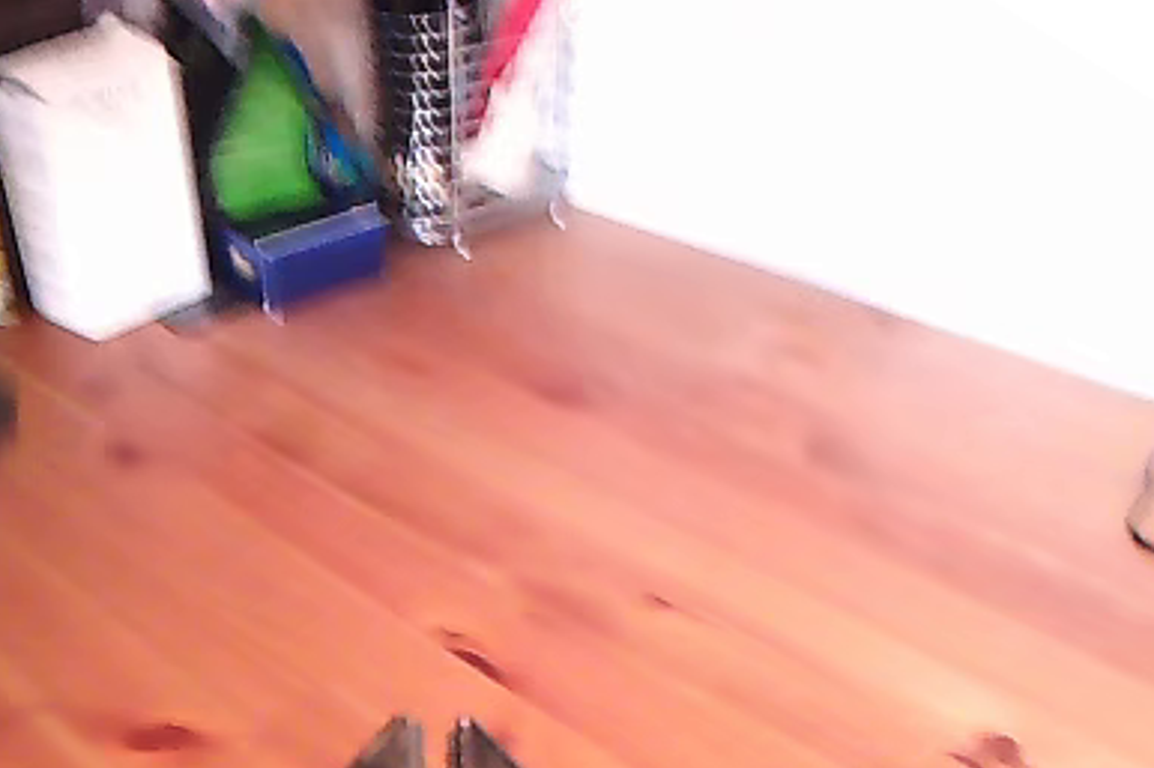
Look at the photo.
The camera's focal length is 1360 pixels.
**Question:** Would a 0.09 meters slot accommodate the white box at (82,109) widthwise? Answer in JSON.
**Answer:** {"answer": false}

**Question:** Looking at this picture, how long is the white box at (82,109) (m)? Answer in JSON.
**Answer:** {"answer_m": 0.179}

